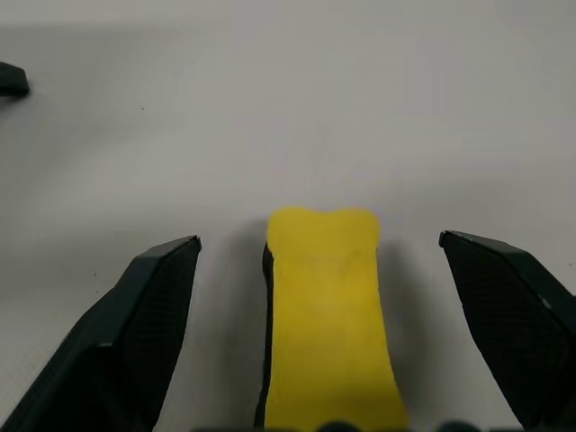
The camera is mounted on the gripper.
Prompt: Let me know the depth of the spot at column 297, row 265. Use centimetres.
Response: 10.5 centimeters.

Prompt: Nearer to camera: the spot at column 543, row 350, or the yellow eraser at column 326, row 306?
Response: The spot at column 543, row 350.

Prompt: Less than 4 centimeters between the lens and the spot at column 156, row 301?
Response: No.

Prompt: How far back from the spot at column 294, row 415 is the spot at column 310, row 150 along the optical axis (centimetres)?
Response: 7.1 centimeters.

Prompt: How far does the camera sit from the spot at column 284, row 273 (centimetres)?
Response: 10.3 centimeters.

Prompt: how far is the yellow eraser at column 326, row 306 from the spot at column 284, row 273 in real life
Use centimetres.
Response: 1.5 centimeters.

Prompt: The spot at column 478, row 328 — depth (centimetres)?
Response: 8.4 centimeters.

